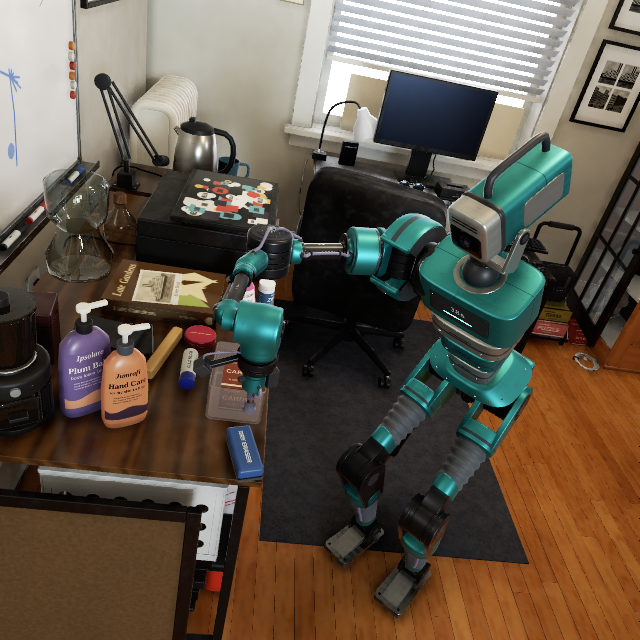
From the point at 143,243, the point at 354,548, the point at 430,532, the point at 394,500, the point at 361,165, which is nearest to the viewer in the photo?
the point at 430,532

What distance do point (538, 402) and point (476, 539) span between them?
0.948 meters

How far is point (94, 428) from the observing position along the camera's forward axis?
40.41 inches

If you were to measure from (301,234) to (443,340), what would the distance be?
0.881 m

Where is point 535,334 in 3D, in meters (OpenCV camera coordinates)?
(1.175, 0.079, 3.047)

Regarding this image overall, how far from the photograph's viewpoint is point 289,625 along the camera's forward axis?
4.983ft

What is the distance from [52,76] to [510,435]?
2108 mm

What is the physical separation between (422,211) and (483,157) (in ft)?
4.824

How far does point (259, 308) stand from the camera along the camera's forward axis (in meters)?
0.875

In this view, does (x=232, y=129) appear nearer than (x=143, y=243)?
No

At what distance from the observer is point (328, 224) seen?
77.52 inches

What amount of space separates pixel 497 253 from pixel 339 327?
1569mm

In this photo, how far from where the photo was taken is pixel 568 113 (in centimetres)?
290.9

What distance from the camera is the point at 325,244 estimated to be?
1171mm

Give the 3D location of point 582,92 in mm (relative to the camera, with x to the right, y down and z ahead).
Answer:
(1333, -1155, 2836)

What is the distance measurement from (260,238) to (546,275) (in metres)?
1.906

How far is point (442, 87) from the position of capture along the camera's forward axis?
8.065 feet

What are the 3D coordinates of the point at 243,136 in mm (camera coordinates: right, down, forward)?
(-399, -957, 2914)

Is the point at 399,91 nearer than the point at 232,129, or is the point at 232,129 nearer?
the point at 399,91

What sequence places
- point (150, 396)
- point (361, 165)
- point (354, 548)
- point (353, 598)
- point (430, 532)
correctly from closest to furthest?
point (150, 396) → point (430, 532) → point (353, 598) → point (354, 548) → point (361, 165)

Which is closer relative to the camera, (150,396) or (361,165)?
(150,396)

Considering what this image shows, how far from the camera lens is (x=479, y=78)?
2826 mm

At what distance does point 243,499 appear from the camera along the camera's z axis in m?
1.049
